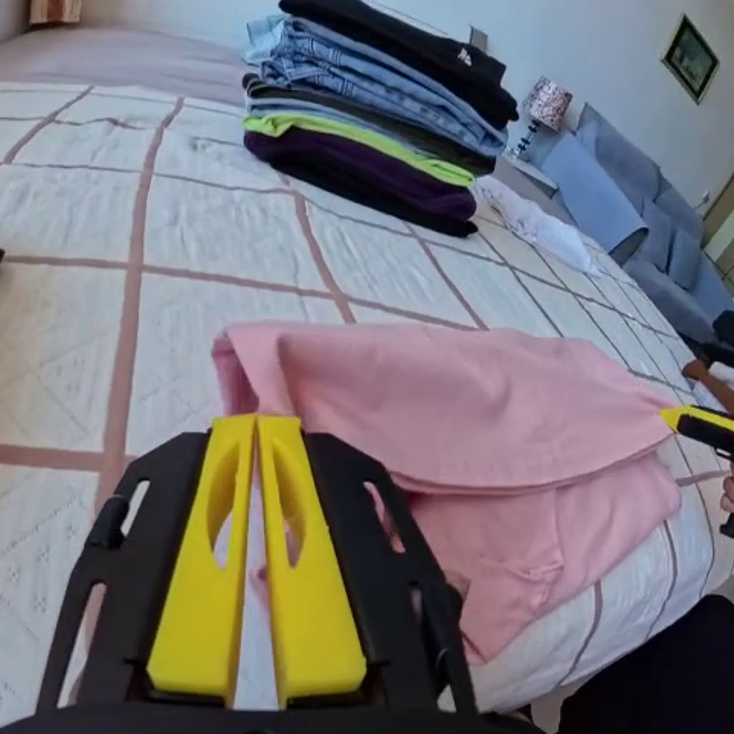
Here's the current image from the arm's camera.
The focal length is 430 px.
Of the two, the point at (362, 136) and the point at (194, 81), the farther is the point at (194, 81).
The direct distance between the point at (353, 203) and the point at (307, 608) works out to twenty-four inches.
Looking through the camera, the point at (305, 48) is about twenty inches away.
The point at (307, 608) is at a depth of three inches.
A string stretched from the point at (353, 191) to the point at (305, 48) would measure nine inches.
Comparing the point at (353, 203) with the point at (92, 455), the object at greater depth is the point at (353, 203).
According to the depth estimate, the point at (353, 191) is twenty-five inches from the camera.
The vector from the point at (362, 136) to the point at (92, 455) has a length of twenty-three inches.
